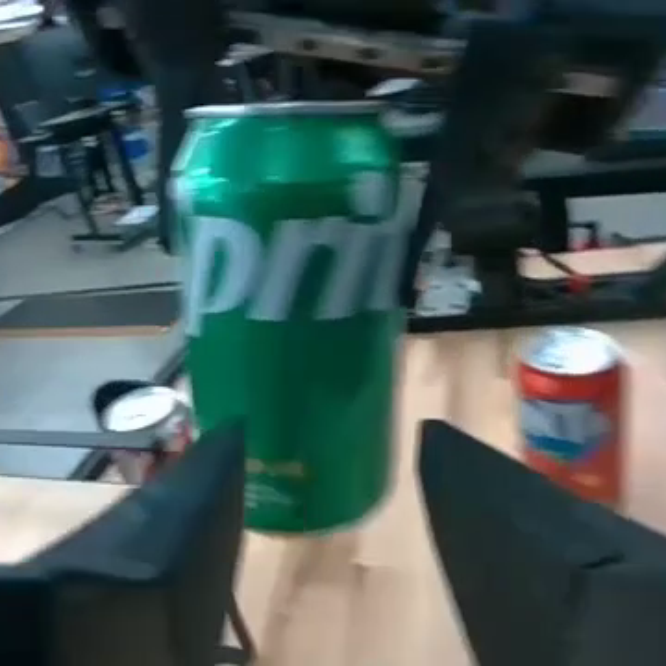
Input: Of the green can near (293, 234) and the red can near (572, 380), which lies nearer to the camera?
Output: The green can.
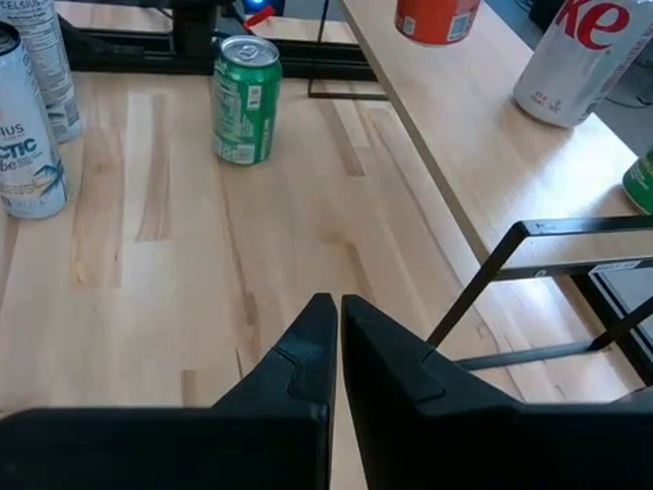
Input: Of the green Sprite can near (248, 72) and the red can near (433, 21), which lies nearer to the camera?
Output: The red can.
